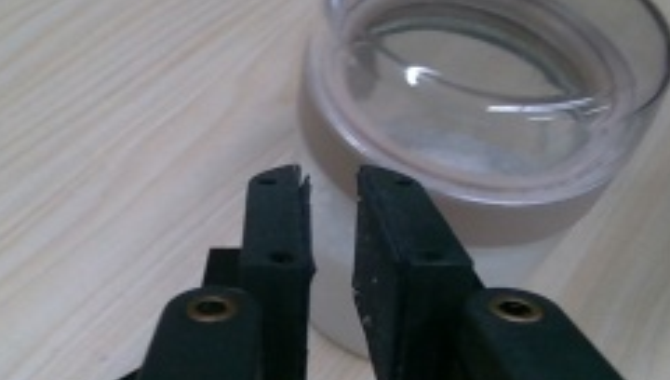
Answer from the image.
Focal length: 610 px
Tell me the distance from the viewpoint to point x=90, y=247. The depth of point x=90, y=247 is 21.0cm.
is point x=439, y=269 behind point x=166, y=37 depth-wise
Return a boolean. false
I want to know how far point x=431, y=297 is from the camera. Judging by eye, point x=431, y=297 is 7.7cm from the camera.
Measure point x=166, y=37 to point x=609, y=191, straight line. As the crow flies, point x=166, y=37 to point x=609, y=191 is 20.5cm.
Which has more distance from the camera: point x=216, y=305 or point x=609, y=191? Between point x=609, y=191 and point x=216, y=305, the one lying at greater depth is point x=609, y=191.
what's the real distance point x=604, y=224 to point x=439, y=269 The direct distance between point x=604, y=224 and point x=439, y=269 works out to 19.2cm.
Judge whether point x=604, y=224 lies more than 53cm away from the camera. Return a boolean. false
